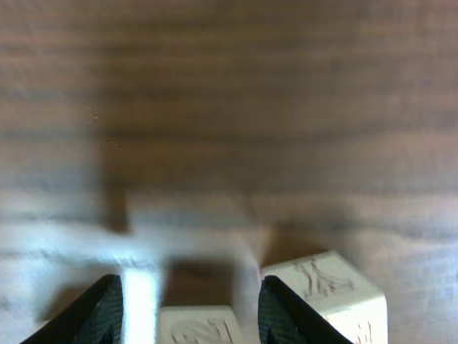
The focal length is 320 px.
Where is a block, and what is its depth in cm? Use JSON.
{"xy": [199, 330], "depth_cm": 11.0}
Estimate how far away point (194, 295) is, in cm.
12.2
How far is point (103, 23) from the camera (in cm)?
9.6
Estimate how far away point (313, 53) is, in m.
0.105
